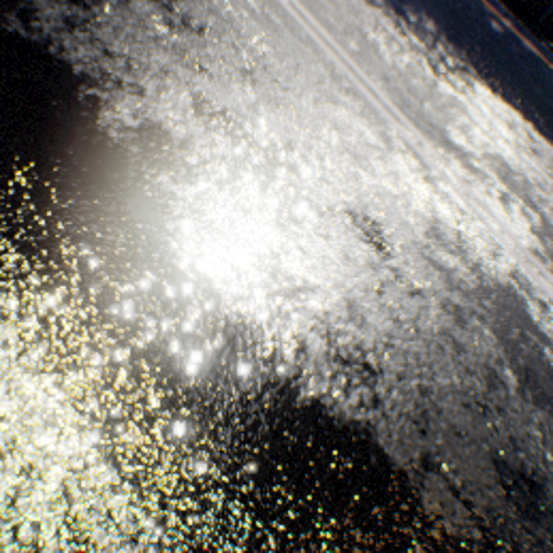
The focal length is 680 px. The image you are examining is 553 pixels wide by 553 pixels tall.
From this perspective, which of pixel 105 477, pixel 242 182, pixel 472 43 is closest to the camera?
pixel 105 477

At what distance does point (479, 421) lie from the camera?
5.10 meters

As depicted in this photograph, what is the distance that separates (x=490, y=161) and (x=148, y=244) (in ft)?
16.9

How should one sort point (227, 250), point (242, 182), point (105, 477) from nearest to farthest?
point (105, 477), point (227, 250), point (242, 182)

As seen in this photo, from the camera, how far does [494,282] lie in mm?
6423

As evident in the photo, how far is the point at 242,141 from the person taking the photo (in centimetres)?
554

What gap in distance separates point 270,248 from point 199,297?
2.82ft

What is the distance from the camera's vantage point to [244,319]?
438 centimetres

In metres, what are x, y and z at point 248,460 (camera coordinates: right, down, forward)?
(-0.16, 0.98, 3.78)

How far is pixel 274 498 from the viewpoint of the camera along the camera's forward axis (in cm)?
373

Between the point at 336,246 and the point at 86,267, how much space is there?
7.12 feet

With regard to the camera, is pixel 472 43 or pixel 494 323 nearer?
pixel 494 323

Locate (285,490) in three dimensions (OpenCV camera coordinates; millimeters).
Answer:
(32, 1144, 3803)

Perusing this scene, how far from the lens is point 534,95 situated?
1058 cm

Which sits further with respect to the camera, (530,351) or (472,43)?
(472,43)

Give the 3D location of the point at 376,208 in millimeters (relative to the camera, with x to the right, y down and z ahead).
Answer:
(864, -621, 6075)

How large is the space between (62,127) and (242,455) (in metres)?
2.45

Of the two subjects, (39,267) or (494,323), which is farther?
(494,323)

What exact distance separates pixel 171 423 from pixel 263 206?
2086 millimetres

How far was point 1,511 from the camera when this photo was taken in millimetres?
2909

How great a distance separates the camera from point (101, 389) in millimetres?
3512

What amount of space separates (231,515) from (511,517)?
6.97 feet

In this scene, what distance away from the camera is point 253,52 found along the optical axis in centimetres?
655
